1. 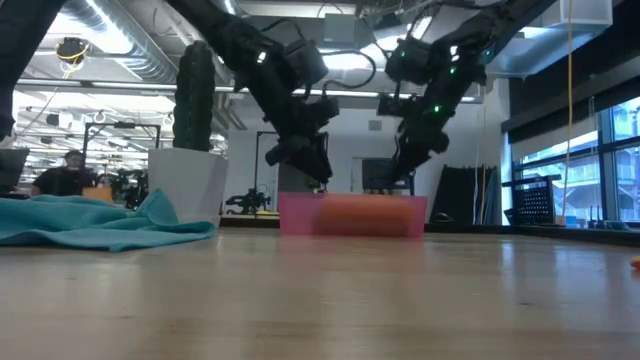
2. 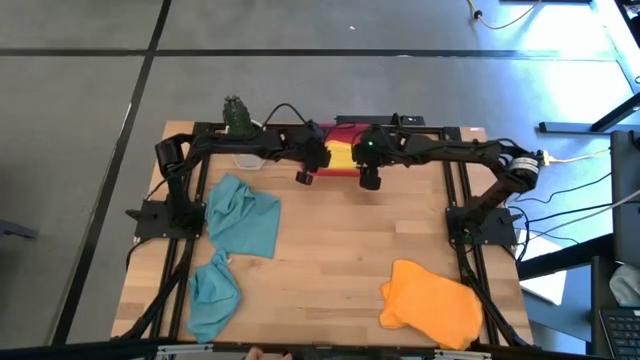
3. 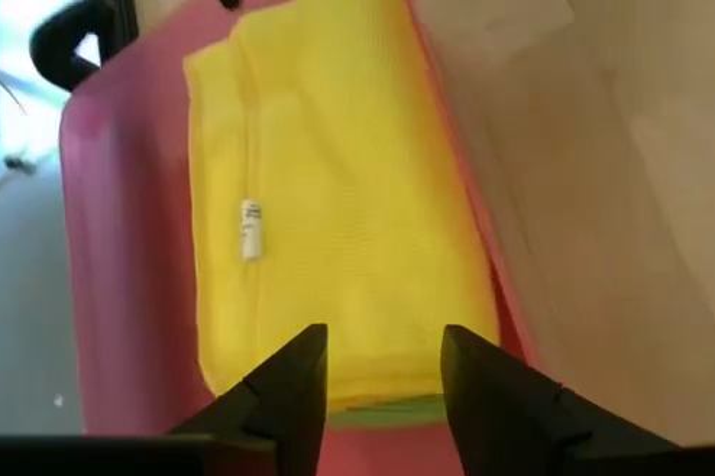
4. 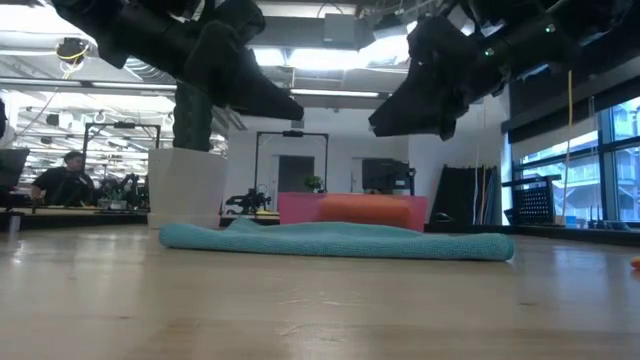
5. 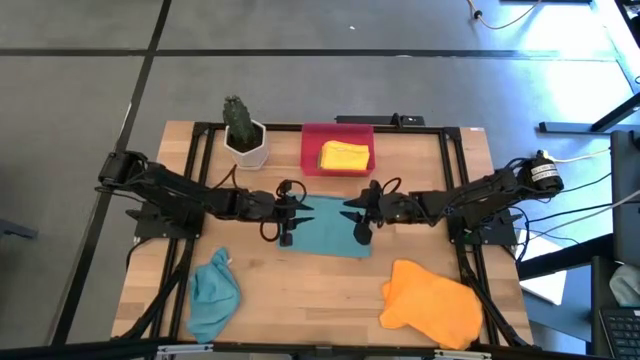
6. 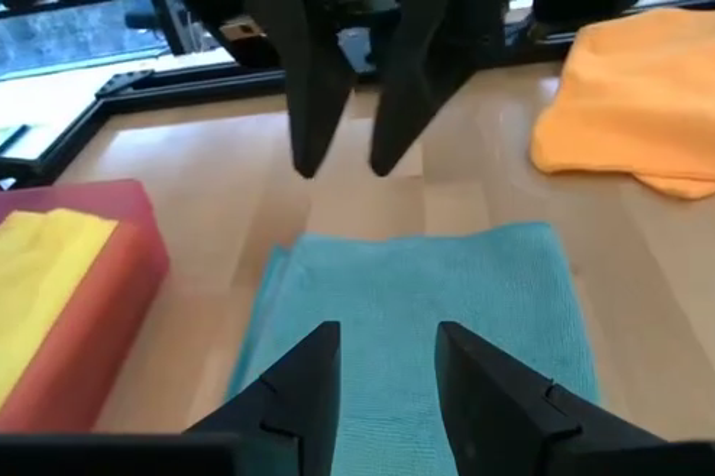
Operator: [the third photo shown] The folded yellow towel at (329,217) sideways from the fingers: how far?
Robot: Estimate: 1.7 cm to the left.
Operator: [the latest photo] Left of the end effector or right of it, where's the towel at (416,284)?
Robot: The towel at (416,284)? right.
